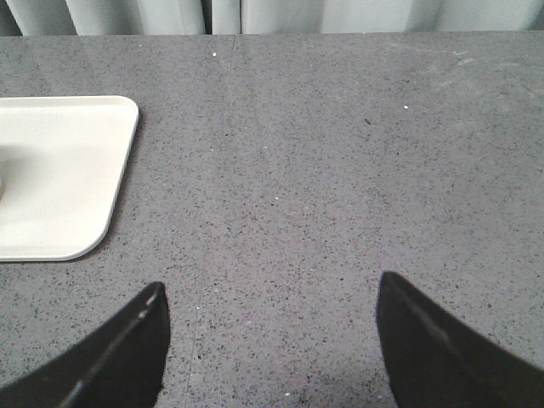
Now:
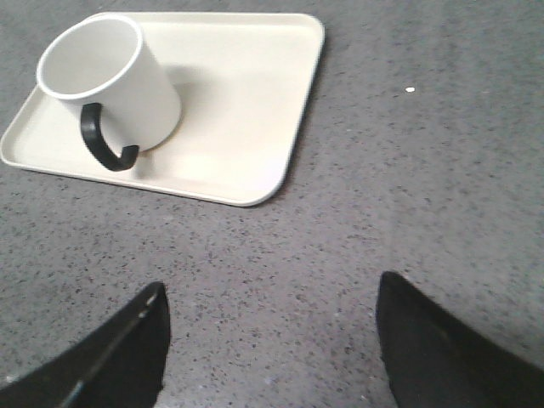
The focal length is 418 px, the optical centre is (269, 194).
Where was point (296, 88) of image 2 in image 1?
[116, 156]
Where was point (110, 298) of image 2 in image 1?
out of view
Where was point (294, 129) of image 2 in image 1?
[115, 187]
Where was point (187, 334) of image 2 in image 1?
hidden
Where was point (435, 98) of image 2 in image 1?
[230, 154]
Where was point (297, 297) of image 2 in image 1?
hidden
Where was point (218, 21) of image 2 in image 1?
[40, 105]
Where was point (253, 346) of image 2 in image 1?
hidden
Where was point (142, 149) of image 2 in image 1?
out of view
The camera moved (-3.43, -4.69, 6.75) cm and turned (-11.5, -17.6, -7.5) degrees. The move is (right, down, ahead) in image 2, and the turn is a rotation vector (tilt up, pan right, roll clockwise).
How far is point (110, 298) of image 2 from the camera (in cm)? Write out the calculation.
Same point in image 1: out of view, so can't triangulate
Estimated depth ≈ 33.0 cm
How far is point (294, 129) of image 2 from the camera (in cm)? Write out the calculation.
Same point in image 1: (115, 187)
Lens distortion: small
Without the rotation = (115, 187) rotated by (11.5, 17.6, 7.5) degrees = (255, 93)
Shift in x = 255 - 294 = -39 px
Pixels from centre = 255 - 269 = -14 px
Depth = (focal length · move right - pixels from centre · move ahead) / shift = (418 · (-3.43) - (-14) · 6.75) / (-39) = (-1433.74 - (-94.5)) / (-39) = -1339.24 / (-39) = 34.3 cm
